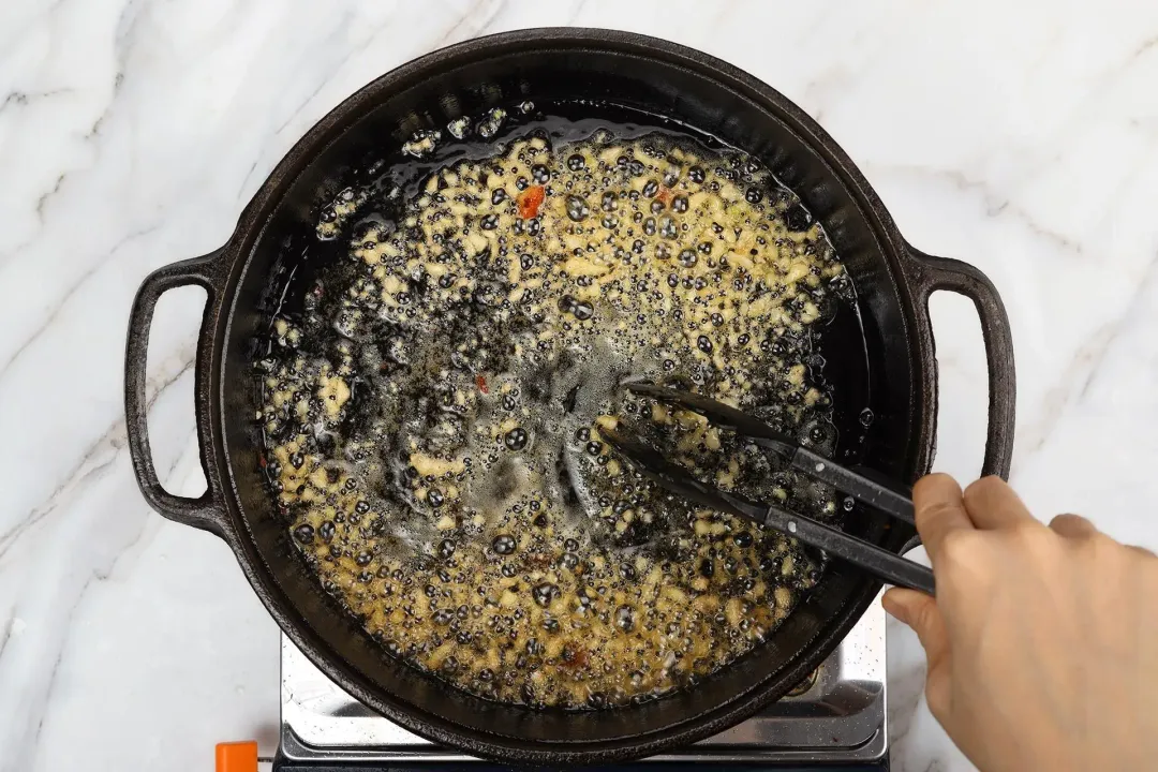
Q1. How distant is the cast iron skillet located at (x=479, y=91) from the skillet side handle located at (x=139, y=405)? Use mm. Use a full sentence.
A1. The segment joining the skillet side handle located at (x=139, y=405) and the cast iron skillet located at (x=479, y=91) has a length of 208 mm.

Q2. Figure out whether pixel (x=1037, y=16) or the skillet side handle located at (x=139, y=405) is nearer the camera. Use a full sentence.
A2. Looking at the skillet side handle located at (x=139, y=405) and pixel (x=1037, y=16), the camera sits closer to the skillet side handle located at (x=139, y=405).

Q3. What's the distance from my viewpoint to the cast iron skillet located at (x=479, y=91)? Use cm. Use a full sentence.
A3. The distance between the lens and the cast iron skillet located at (x=479, y=91) is 50.0 cm.

